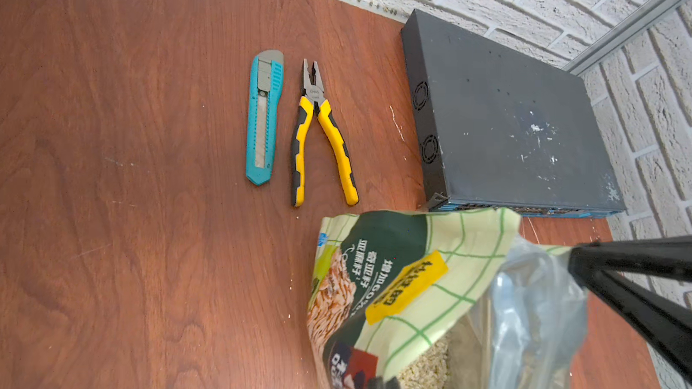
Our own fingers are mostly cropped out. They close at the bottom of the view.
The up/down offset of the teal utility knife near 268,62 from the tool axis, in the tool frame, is 4 in up.
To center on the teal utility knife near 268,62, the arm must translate left.
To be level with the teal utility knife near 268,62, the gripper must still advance 12 in.
